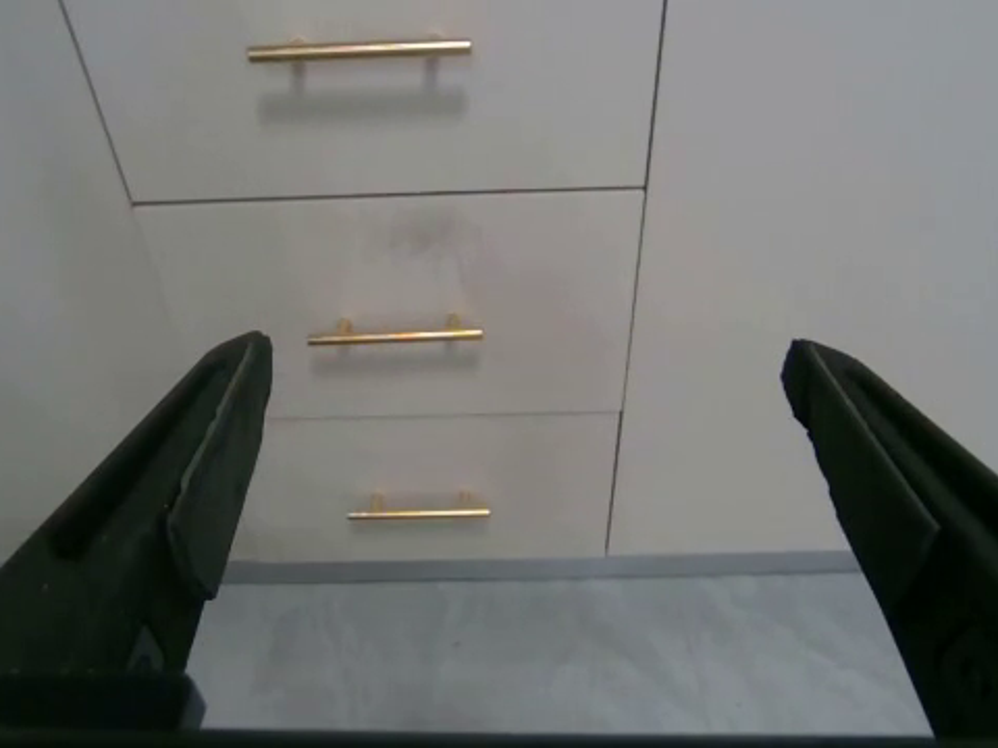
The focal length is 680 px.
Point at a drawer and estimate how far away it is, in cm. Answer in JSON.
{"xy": [520, 115], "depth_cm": 49.7}
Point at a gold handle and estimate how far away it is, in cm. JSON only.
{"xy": [456, 333], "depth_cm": 59.7}
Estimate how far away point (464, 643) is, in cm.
79.3
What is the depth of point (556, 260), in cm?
57.3
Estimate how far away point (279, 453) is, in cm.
71.1
